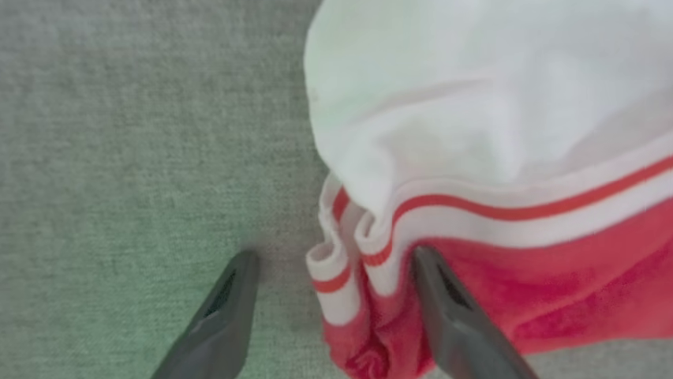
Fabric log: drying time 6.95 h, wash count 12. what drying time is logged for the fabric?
The logged drying time is 6.95 h.
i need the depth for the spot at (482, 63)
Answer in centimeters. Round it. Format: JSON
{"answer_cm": 9}
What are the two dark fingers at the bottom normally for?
They're used to grasp and hold objects.
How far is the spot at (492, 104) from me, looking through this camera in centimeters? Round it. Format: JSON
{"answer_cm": 10}
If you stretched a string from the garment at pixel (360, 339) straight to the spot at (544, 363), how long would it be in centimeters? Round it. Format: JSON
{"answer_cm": 7}
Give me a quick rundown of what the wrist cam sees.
A piece of red and white fabric with a striped band lies on a plain grey-green surface, bunched up near its left end. Two dark gripper fingers come in from the bottom edge, one over the bare surface and one over the fabric. The image is a bit blurry.
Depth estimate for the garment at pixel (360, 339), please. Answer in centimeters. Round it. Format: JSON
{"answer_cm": 10}
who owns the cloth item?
Can't tell from the photo.
